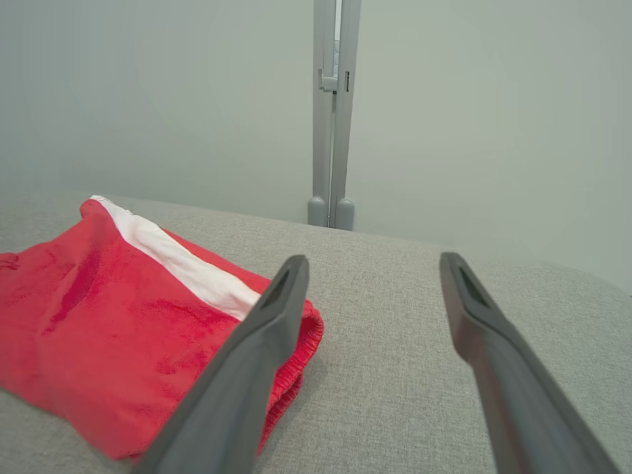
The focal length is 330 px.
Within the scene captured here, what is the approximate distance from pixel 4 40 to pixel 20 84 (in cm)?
7.9

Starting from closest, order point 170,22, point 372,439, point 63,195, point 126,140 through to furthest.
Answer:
point 372,439
point 63,195
point 170,22
point 126,140

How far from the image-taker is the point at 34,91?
0.70m

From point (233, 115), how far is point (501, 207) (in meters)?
0.58

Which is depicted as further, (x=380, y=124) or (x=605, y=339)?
(x=380, y=124)

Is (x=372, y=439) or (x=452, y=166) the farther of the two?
(x=452, y=166)

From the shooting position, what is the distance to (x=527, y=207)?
660mm

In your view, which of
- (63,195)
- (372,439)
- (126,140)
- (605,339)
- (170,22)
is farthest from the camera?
(126,140)

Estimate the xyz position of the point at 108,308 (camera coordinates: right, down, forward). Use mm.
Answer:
(-156, 54, 272)

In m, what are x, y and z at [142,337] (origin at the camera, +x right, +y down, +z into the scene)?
(-0.121, 0.071, 0.250)

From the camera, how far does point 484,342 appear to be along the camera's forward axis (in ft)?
0.24

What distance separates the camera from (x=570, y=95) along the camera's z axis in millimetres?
530

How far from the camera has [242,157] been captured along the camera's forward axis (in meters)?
0.71

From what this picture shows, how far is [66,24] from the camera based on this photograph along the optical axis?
2.031ft

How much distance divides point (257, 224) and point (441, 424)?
29.3 centimetres

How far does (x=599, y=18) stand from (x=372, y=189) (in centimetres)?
48.1

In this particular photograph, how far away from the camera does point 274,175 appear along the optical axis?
72.1 cm

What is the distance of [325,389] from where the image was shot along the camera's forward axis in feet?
0.79

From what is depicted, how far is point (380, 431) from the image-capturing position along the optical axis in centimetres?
21.6

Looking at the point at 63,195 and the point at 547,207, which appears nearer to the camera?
the point at 63,195

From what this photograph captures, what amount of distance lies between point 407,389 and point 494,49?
1.835ft

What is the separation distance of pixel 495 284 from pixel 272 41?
526 millimetres

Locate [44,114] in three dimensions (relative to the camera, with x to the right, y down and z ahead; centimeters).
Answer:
(-54.7, -24.8, 72.7)
